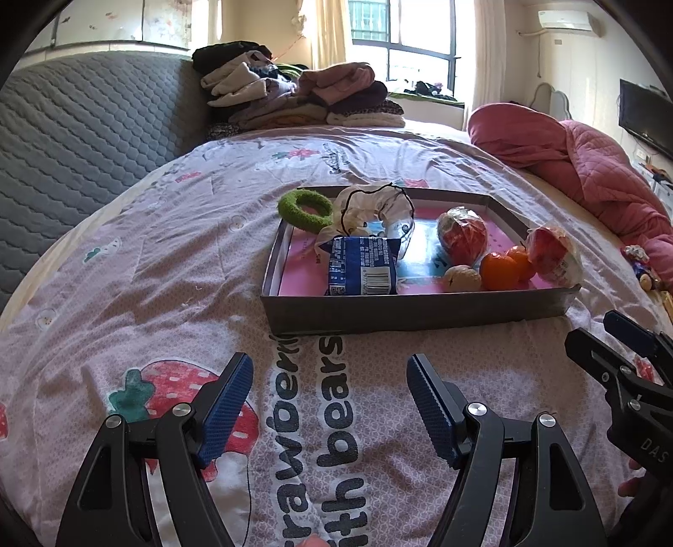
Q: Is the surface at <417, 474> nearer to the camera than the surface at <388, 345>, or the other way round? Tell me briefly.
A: Going with the surface at <417, 474>.
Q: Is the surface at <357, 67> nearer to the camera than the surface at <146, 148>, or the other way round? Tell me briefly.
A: Going with the surface at <146, 148>.
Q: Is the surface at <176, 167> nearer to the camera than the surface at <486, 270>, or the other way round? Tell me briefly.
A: Going with the surface at <486, 270>.
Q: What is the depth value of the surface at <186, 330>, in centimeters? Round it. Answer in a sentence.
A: It's roughly 19 cm from the lens.
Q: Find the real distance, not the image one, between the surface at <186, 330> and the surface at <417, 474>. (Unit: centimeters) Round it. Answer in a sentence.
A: They're about 20 cm apart.
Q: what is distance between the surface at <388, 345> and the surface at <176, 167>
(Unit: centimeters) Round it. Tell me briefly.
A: Roughly 73 cm in a straight line.
